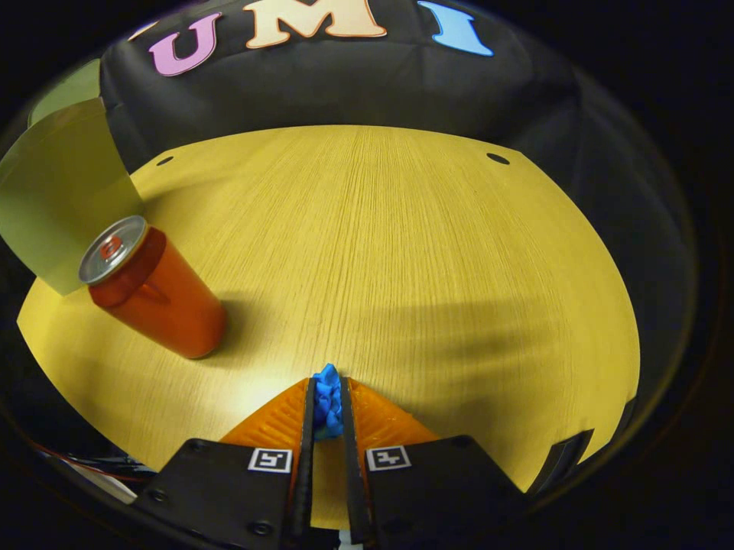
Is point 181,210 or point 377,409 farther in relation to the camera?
point 181,210

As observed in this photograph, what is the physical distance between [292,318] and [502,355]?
0.169 m

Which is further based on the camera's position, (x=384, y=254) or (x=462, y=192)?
(x=462, y=192)

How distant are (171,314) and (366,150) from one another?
0.428 m

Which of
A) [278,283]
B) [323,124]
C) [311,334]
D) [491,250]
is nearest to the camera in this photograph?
[311,334]

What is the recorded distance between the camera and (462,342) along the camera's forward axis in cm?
17.5

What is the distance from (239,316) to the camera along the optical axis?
17.7 cm

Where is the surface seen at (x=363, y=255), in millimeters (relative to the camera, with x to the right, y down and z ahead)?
(-3, -20, 228)

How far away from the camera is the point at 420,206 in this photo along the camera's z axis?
0.952ft

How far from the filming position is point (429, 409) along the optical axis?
14.0 cm

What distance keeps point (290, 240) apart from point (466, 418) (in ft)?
0.762

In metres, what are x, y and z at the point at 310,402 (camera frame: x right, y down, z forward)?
(-0.025, 0.070, 0.104)

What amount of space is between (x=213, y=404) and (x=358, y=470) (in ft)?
0.423

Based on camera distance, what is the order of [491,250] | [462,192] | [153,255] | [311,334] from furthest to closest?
[462,192]
[491,250]
[311,334]
[153,255]

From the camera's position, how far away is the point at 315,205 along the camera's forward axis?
28.4cm

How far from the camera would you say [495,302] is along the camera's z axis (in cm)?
20.2

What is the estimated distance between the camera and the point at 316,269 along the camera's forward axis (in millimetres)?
215

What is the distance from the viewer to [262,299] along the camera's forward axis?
0.622 ft

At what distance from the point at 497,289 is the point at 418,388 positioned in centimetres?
12.6

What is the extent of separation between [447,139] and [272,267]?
0.563 m

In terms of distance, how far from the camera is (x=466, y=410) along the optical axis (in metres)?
0.139

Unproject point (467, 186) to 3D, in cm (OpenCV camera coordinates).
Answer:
(15.8, -15.5, 34.3)

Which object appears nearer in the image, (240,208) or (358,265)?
(358,265)
